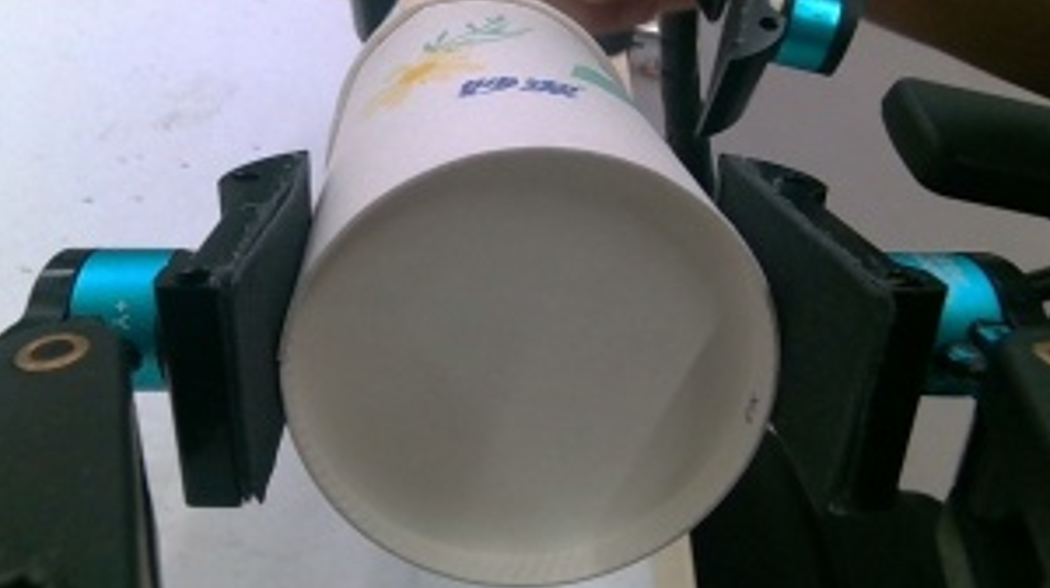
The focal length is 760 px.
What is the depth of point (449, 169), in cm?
7.5
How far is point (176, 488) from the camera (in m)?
0.218
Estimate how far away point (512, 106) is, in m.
0.084
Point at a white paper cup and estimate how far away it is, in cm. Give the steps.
Position in the image: (530, 351)
Edge pixels: (313, 245), (775, 357)
Span in the image = √((775 − 313)² + (357 − 245)²) = 475 px
Real span ≈ 5.1 cm
Distance from the camera = focal length × real span / span in the image = 760 × 5.1 / 475 = 8.2 cm
